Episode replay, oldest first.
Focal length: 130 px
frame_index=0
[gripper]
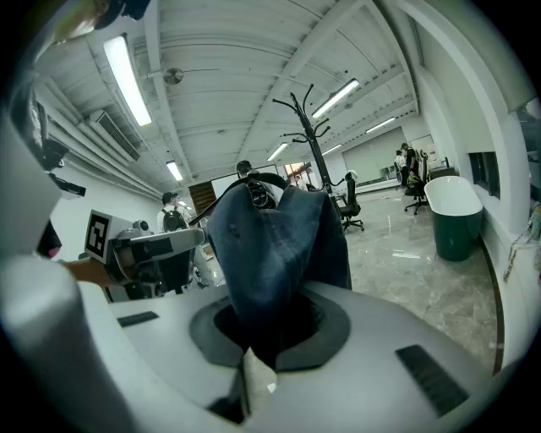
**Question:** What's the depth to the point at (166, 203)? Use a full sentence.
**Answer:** From the lens, the point at (166, 203) is about 182 centimetres away.

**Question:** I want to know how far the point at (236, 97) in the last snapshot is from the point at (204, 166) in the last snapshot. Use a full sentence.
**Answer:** The distance separating the point at (236, 97) in the last snapshot and the point at (204, 166) in the last snapshot is roughly 278 centimetres.

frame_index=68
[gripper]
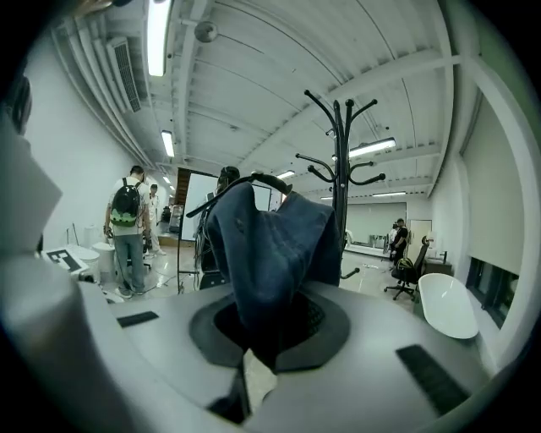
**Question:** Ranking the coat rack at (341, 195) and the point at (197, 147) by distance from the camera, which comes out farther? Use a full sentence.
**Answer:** Of the coat rack at (341, 195) and the point at (197, 147), the one with the larger depth is the point at (197, 147).

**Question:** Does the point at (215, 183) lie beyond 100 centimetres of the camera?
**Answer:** Yes

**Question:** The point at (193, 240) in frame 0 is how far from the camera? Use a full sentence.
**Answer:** The point at (193, 240) in frame 0 has a depth from the camera of 15 centimetres.

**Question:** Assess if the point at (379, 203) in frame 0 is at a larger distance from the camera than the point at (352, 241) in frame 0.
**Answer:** Yes

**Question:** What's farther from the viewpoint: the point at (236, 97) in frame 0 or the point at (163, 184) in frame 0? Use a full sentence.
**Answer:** Out of the point at (236, 97) in frame 0 and the point at (163, 184) in frame 0, the one further from the camera is the point at (163, 184) in frame 0.

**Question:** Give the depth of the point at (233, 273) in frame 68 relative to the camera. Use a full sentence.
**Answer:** Looking through the camera, the point at (233, 273) in frame 68 is about 7 centimetres away.

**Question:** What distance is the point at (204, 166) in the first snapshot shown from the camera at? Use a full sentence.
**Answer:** The camera is separated from the point at (204, 166) in the first snapshot shown by 393 centimetres.

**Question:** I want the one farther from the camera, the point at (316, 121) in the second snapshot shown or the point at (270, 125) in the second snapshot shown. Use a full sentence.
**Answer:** Between the point at (316, 121) in the second snapshot shown and the point at (270, 125) in the second snapshot shown, the more distant from the lens is the point at (270, 125) in the second snapshot shown.

